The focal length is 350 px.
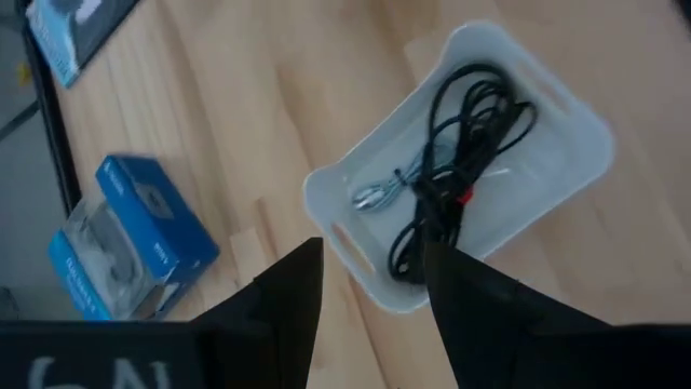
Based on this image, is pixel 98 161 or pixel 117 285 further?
pixel 98 161

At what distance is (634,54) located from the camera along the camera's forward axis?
0.280 meters

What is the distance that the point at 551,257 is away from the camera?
11.81 inches

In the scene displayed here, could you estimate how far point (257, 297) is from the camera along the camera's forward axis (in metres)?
0.067

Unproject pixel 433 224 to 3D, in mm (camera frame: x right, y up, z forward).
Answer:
(69, -21, 285)

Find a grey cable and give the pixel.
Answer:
(384, 195)

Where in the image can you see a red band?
(464, 197)

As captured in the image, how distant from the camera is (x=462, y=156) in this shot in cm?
28.3

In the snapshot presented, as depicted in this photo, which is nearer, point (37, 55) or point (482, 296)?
point (482, 296)

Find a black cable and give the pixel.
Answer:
(474, 108)

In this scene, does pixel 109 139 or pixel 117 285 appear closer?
pixel 117 285

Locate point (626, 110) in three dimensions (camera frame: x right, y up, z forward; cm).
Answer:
(22.7, 7.1, 28.2)

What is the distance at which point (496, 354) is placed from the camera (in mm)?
67

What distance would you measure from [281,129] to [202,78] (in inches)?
5.51

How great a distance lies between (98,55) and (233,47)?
0.258 metres

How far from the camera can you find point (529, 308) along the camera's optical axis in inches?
2.55

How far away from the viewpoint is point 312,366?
0.384 meters

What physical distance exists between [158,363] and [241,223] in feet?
1.316

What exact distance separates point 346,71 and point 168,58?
264mm

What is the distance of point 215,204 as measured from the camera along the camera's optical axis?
17.15 inches
